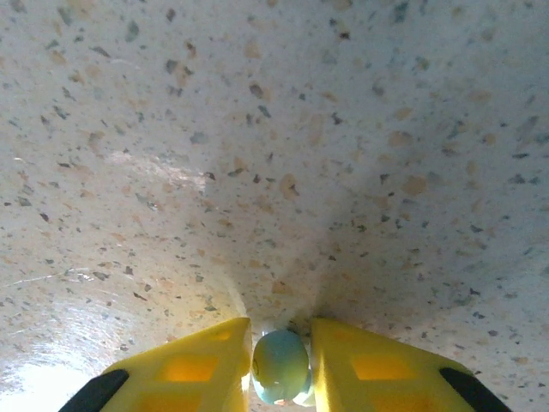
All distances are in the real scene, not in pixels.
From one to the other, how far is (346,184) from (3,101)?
0.070m

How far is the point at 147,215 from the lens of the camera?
0.078 meters

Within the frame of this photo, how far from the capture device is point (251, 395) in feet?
0.380

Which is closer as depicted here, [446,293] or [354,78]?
[354,78]

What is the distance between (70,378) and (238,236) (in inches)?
4.29

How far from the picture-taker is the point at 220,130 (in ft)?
0.207

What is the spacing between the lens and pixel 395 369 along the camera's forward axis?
0.225ft

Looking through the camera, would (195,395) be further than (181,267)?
No

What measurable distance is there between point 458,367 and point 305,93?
5.8 cm

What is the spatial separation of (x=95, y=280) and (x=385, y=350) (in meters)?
0.078

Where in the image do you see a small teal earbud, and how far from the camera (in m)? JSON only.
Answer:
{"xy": [280, 365], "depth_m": 0.082}

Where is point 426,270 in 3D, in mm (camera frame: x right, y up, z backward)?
(33, -14, -74)

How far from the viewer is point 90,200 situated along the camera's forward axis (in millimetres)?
78

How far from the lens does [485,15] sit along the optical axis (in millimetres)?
47

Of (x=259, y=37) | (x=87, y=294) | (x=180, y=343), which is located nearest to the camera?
(x=259, y=37)

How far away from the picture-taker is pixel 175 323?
99 millimetres

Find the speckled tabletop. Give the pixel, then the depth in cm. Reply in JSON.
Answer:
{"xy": [283, 154], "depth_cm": 6.4}

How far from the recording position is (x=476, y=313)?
0.079 meters

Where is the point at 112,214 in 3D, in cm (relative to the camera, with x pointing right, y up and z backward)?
(-3.8, -0.1, -7.9)
